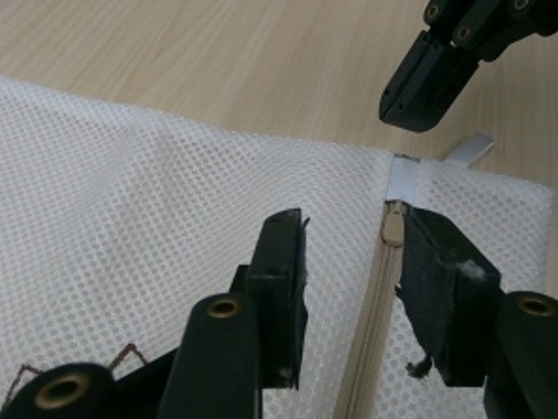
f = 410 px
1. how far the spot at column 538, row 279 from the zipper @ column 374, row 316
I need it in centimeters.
7.1cm.
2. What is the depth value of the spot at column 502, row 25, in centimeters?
13.5cm.
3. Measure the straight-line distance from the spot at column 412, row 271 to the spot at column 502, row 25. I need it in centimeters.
10.3cm.
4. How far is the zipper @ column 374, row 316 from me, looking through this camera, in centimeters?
16.6cm.
